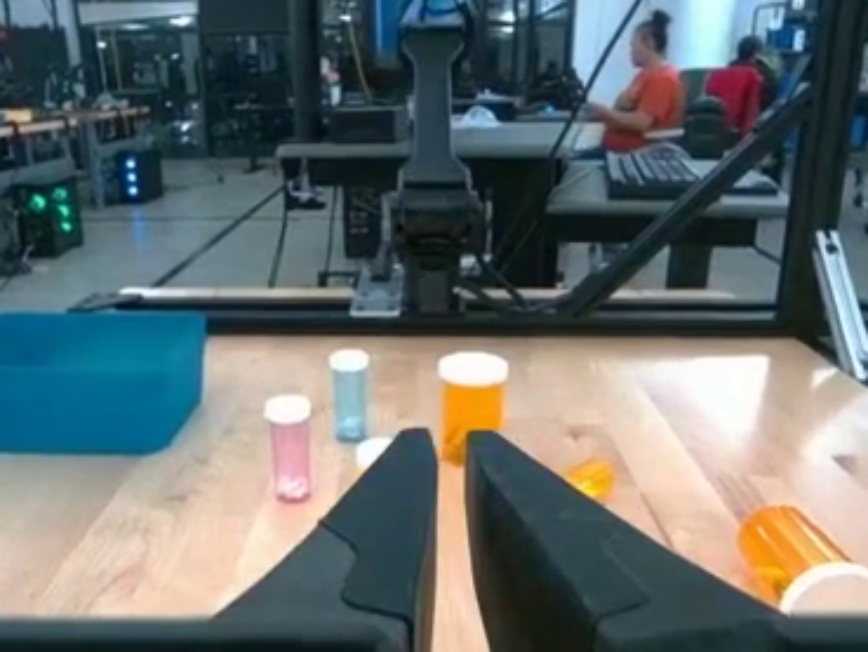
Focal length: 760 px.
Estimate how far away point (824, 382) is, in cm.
63.5
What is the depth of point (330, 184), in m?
1.226
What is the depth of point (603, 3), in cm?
433.1
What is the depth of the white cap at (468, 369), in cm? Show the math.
Actual size ≈ 4.4 cm
Endpoints: (438, 369), (506, 369)
Apparent size = 506 - 438 = 68 px
Depth = focal length · actual size / apparent size = 760 · 4.4 / 68 = 49.2 cm
